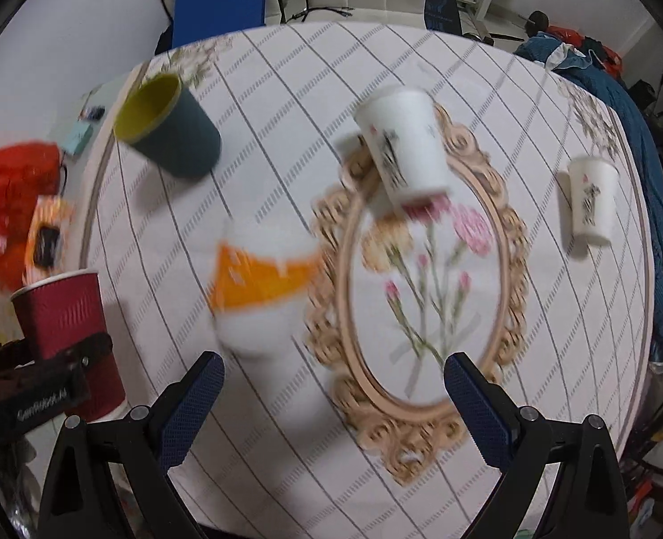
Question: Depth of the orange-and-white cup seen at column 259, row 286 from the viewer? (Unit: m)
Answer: 0.173

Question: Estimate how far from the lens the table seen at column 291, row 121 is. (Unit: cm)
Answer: 26.0

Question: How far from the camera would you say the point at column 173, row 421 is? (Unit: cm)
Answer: 6.4

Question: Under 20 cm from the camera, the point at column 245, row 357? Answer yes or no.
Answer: no

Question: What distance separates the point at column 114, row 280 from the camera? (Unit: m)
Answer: 0.253

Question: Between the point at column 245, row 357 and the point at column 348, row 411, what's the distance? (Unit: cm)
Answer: 11.0

